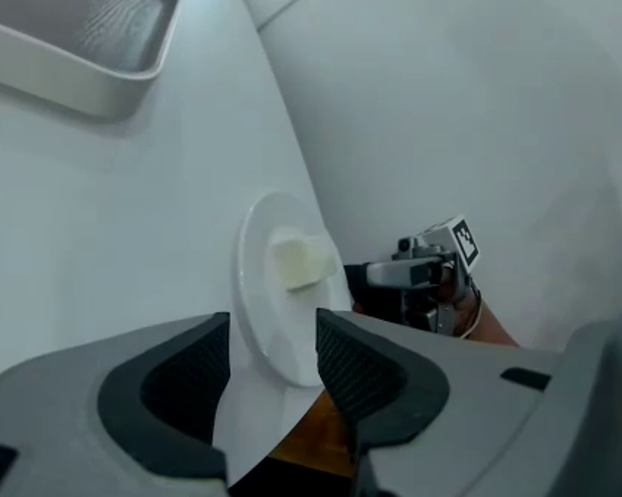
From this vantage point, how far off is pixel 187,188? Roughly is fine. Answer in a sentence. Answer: The camera sees pixel 187,188 at a depth of 12 cm.
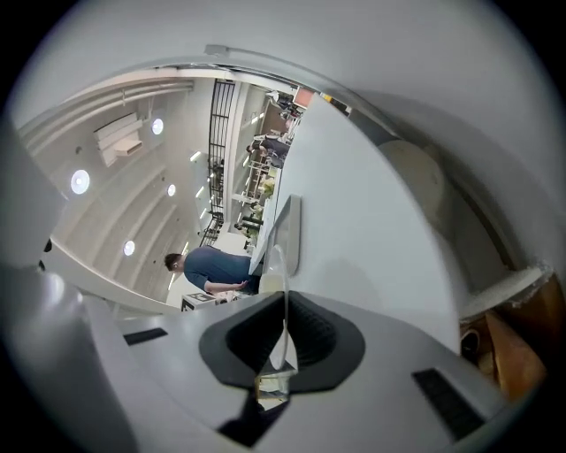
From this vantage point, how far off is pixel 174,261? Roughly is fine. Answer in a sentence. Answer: The camera sees pixel 174,261 at a depth of 109 cm.
